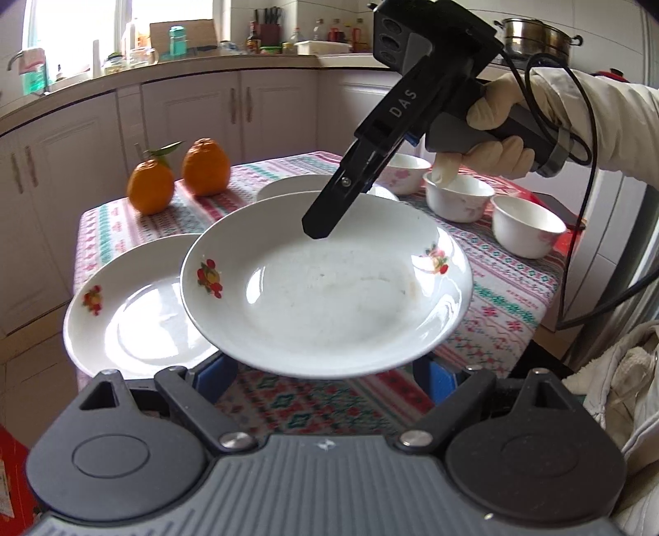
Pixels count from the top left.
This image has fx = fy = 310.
Prompt: How far into the scene is the spot at pixel x=443, y=446, counting from the camera?
Options: 0.061 meters | 0.040 meters
Response: 0.061 meters

Prompt: Depth of the spot at pixel x=241, y=189 from the viewer?
Options: 0.867 meters | 1.524 meters | 2.679 meters | 0.493 meters
Response: 0.493 meters

Prompt: Estimate depth: the spot at pixel x=356, y=295.
Options: 0.067 meters | 0.193 meters | 0.327 meters | 0.114 meters
Response: 0.193 meters

Prompt: How far does the spot at pixel x=282, y=26 lie from the point of view of this shot?
Options: 0.864 meters | 1.224 meters
Response: 1.224 meters

Prompt: The spot at pixel x=212, y=347 — depth?
Options: 0.438 meters | 0.209 meters
Response: 0.209 meters

Prompt: How much distance separates the camera from the spot at pixel x=422, y=61?
Options: 0.140 meters | 0.089 meters | 0.057 meters | 0.036 meters
Response: 0.140 meters

Prompt: the spot at pixel x=353, y=195 further than 0.082 meters from cam
Options: No | Yes
Response: Yes

